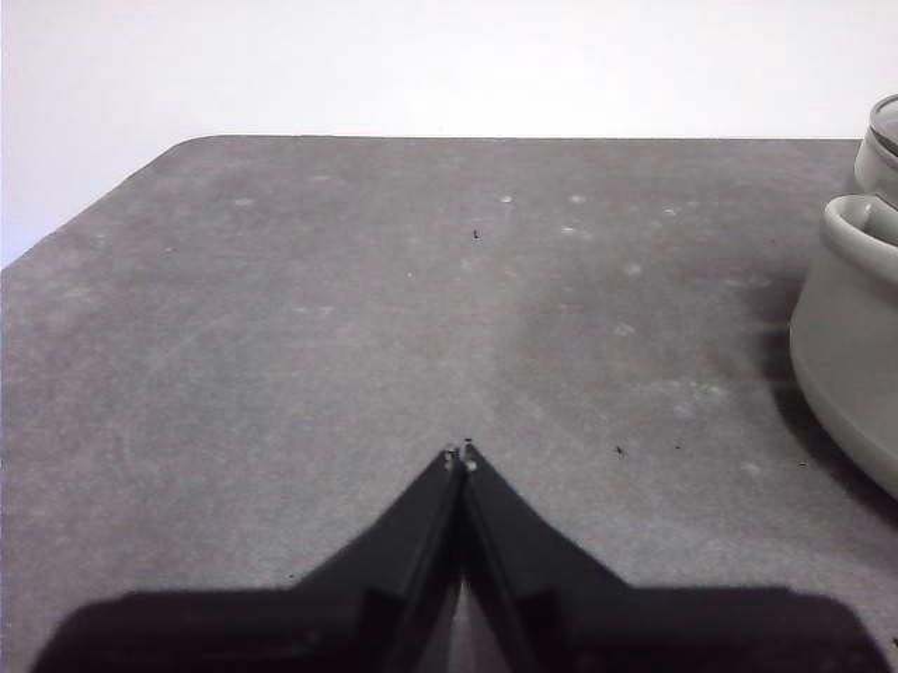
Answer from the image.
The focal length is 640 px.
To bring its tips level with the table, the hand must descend 12.2 centimeters.
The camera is 21.4 centimeters above the table.
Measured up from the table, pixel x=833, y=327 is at 7.4 centimeters.
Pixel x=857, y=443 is 3.1 centimeters above the table.
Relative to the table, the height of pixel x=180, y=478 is 0.0 centimeters.
